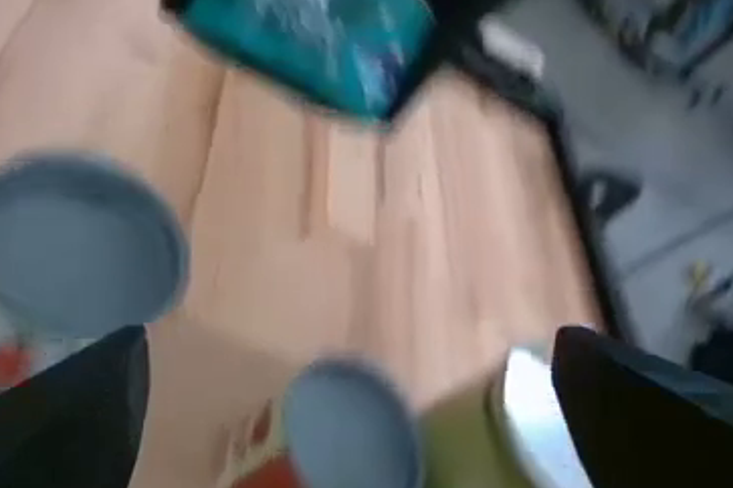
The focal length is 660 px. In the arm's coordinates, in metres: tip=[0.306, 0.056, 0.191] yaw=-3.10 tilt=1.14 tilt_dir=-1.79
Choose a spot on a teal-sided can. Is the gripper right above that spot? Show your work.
Teal-sided can: pixel (297, 9)
Going straight down, the gripper lands: below the image
Error right in the image ≈ -0.019 m
Error up in the image ≈ 0.079 m
Image right, in the arm's axes = (cos(yaw), sin(yaw)) = (cos(-3.10), sin(-3.10)) = (-0.999, -0.042)
Image up, in the arm's axes = (-sin(yaw), cos(yaw)) = (0.042, -0.999)
Move = error right × image right + error up × image up = -0.019 × (-0.999, -0.042) + 0.079 × (0.042, -0.999) = (0.022, -0.078) m
Goal = tip + move = (0.306, 0.056) + (0.022, -0.078) = (0.328, -0.022) m
Length of the move = √(0.022² + (-0.078)²) = 0.081 m
Lined up (within 0.02 m)? 0.081 ≥ 0.02, so no
